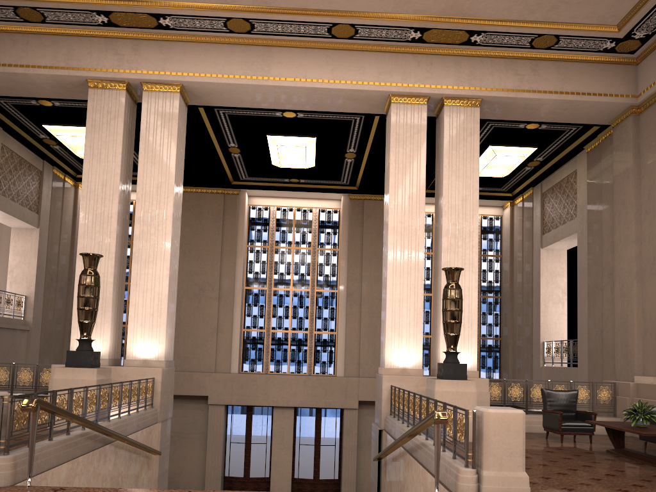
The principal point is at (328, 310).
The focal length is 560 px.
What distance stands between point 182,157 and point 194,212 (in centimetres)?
625

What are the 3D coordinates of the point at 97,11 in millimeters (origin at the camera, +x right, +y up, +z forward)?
(-4085, 5313, 10011)

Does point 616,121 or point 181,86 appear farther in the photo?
point 616,121

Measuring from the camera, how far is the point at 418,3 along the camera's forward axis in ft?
31.6

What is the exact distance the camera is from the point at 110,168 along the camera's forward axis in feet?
34.8

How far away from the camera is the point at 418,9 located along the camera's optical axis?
9.78 meters

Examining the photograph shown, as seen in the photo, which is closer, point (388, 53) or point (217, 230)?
point (388, 53)

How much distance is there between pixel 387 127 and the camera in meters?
11.4

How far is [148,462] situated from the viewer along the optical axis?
943cm

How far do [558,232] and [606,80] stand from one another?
14.8 ft

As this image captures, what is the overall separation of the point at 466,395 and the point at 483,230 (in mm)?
10625

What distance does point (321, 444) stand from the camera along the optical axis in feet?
56.0

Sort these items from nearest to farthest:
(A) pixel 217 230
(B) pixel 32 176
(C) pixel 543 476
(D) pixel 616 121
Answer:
(C) pixel 543 476
(D) pixel 616 121
(B) pixel 32 176
(A) pixel 217 230

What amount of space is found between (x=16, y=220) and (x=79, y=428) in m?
8.16

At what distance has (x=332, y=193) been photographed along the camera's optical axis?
17.6 metres

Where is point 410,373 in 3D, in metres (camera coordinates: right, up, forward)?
(1.54, -1.16, 10.47)

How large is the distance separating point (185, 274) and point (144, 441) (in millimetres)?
8787

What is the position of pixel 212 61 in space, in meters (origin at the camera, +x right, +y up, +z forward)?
(-2.19, 4.71, 10.68)

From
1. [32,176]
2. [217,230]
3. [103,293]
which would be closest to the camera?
[103,293]

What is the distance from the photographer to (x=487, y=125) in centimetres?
1253

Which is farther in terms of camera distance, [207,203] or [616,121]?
[207,203]

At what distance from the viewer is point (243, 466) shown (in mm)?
16932

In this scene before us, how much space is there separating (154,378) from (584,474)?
7.01 meters
